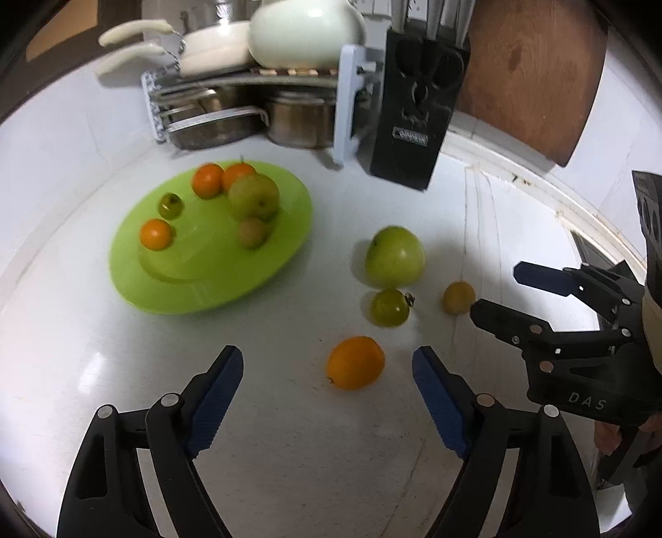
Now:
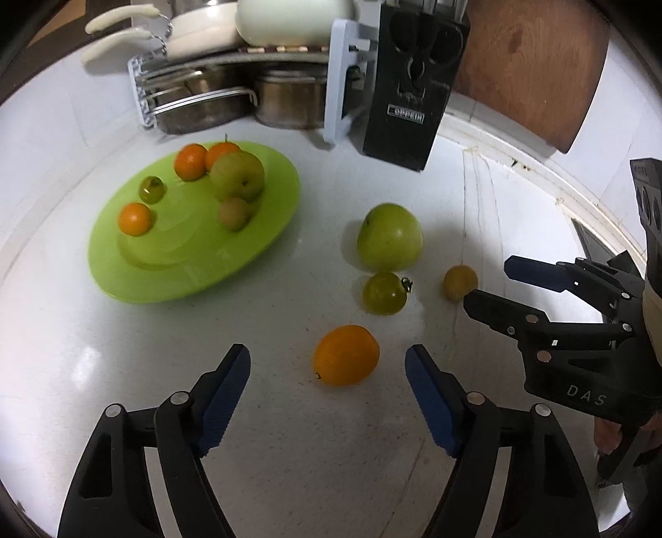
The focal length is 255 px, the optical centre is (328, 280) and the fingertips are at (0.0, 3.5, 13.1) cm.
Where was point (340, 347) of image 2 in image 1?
[350, 355]
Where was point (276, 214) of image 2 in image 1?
[290, 234]
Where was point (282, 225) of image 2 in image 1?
[297, 245]
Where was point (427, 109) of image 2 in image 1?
[430, 131]
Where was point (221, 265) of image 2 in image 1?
[240, 281]
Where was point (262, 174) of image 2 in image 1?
[278, 196]
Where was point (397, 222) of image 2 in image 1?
[402, 243]
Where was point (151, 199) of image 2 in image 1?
[169, 215]
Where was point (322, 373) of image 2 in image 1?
[334, 378]
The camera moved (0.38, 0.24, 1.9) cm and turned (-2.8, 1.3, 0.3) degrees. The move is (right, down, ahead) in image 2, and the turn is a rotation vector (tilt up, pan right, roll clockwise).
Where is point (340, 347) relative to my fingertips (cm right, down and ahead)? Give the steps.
Same point in image 1: (350, 355)
Lens distortion: small
With the camera's turn undone = (350, 355) rotated by (2.8, -1.3, -0.3) degrees = (344, 341)
Shift in y = 341 − 347 = -6 px, too small to triangulate
Estimated depth ≈ 12.8 cm
Right of the camera = (x − centre x) × depth ÷ focal length = (340 − 328) × 12.8 ÷ 255 = 0.6 cm
Down from the camera = (y − centre y) × depth ÷ focal length = (347 − 280) × 12.8 ÷ 255 = 3.4 cm
From the fingertips = (right, down, depth) − fingertips = (0.6, 3.4, 12.8) − (0.0, 3.5, 13.1) = (0.6, -0.1, -0.3) cm
Would closing now pinch that exact spot? yes
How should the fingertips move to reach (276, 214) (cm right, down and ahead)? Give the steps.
Same point in image 1: (290, 234)
Lens distortion: small
With the camera's turn undone = (290, 234) rotated by (2.8, -1.3, -0.3) degrees = (283, 221)
Shift in x = 283 − 276 = 7 px, too small to triangulate
Estimated depth ≈ 19.4 cm
Right of the camera ≈ -4.1 cm
Down from the camera ≈ -5.2 cm
From the fingertips = (right, down, depth) − fingertips = (-4.1, -5.2, 19.4) − (0.0, 3.5, 13.1) = (-4.1, -8.7, 6.3) cm
Would closing now pinch that exact spot? no
